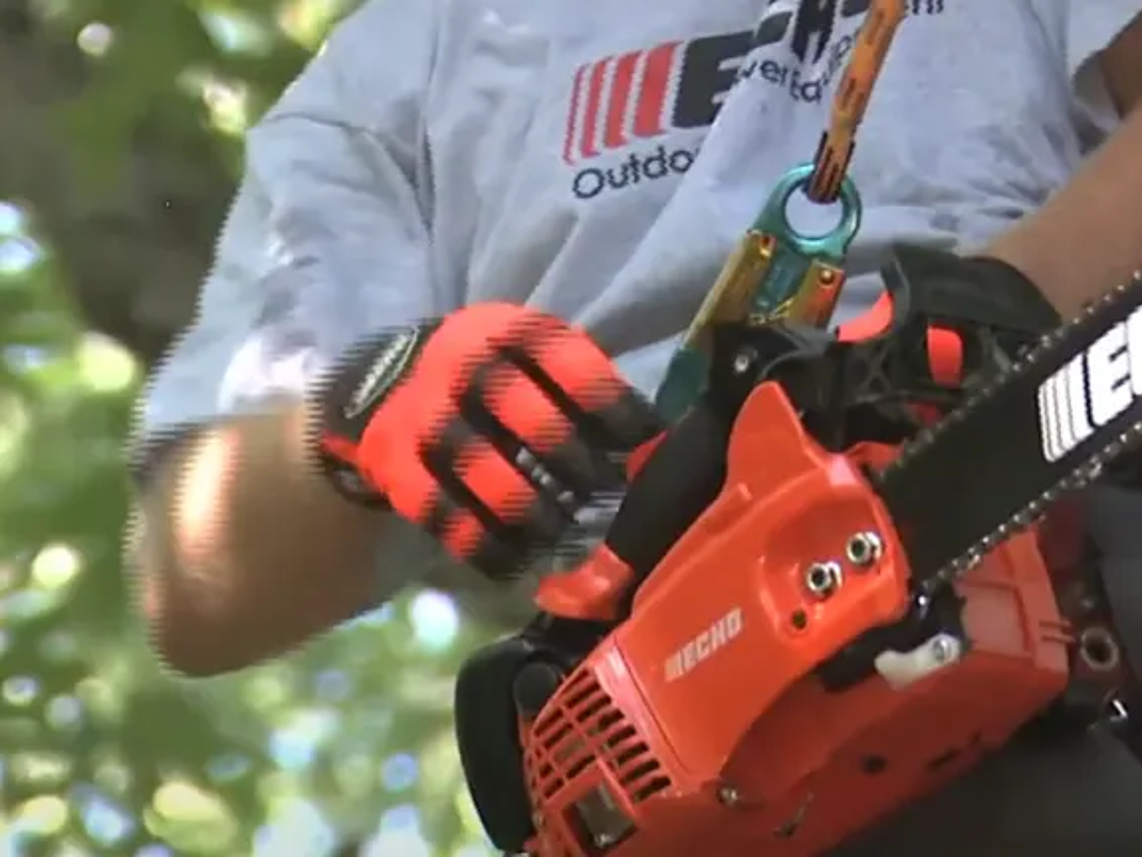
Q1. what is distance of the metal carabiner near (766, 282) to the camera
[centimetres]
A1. 137

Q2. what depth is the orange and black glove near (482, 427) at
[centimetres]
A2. 140

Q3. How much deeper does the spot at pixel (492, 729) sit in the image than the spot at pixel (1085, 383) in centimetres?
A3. 22

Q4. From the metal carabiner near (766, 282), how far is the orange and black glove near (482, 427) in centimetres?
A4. 14

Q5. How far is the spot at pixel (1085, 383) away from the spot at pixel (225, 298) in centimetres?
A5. 75

